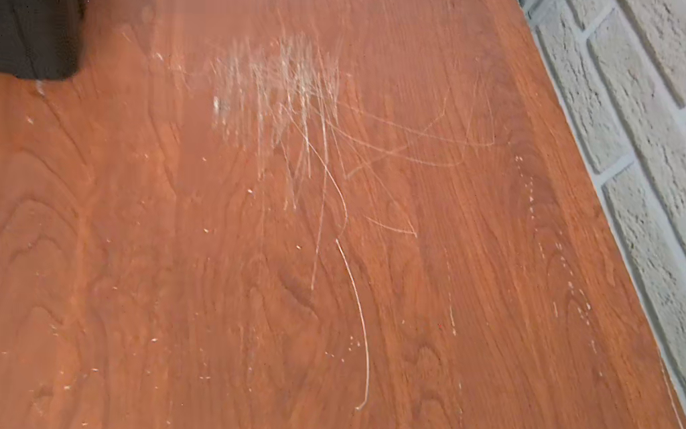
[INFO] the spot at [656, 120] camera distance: 45.8 centimetres
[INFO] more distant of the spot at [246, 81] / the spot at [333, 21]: the spot at [333, 21]
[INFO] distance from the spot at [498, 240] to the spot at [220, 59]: 27.7 centimetres
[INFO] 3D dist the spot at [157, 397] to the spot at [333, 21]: 37.5 centimetres
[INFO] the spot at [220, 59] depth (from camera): 39.6 centimetres
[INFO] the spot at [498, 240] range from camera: 39.8 centimetres
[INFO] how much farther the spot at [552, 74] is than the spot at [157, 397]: 32.8 centimetres
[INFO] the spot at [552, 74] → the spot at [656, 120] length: 14.0 centimetres
